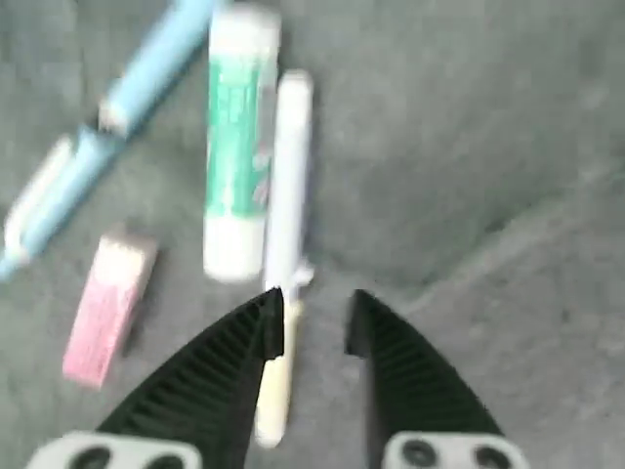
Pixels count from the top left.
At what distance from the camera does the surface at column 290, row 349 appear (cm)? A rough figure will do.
17

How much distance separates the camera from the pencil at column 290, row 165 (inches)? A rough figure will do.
6

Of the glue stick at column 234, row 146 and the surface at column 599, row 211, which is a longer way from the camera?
surface at column 599, row 211

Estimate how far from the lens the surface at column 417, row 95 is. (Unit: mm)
147

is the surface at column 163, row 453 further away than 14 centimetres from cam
no

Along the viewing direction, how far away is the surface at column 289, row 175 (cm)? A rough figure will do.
15

